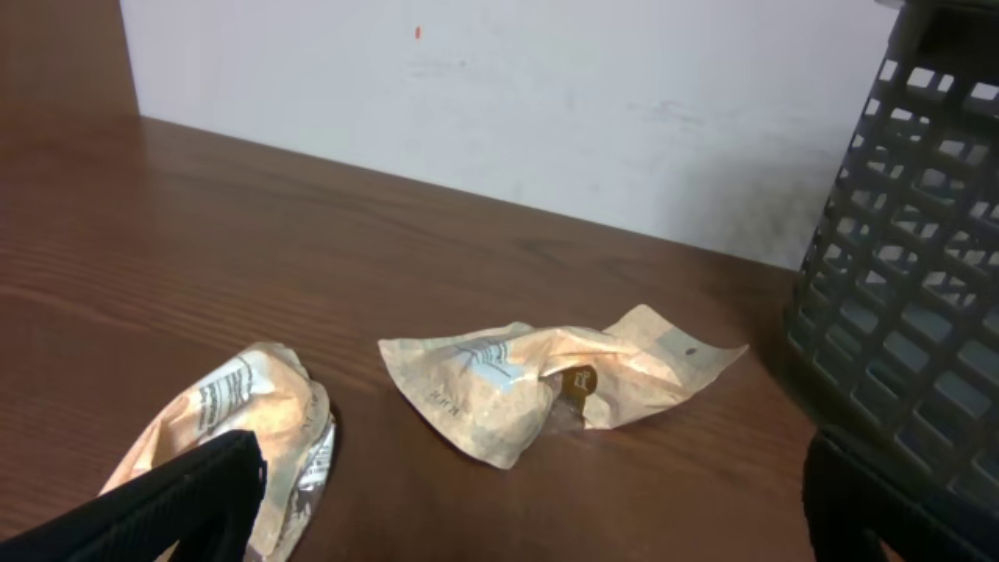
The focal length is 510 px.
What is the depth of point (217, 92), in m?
0.62
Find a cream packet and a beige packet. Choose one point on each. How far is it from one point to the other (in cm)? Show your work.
Cream packet: at (258, 395), depth: about 23.8 cm
Beige packet: at (484, 380), depth: about 28.3 cm
Offset across the image: about 10.5 cm
Depth offset = 28.3 - 23.8 = 4.5 cm
Distance = sqrt(offset across the image^2 + depth offset^2) = sqrt(10.5^2 + 4.5^2) = 11.4 cm
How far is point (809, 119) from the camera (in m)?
0.52
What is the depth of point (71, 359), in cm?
30.3
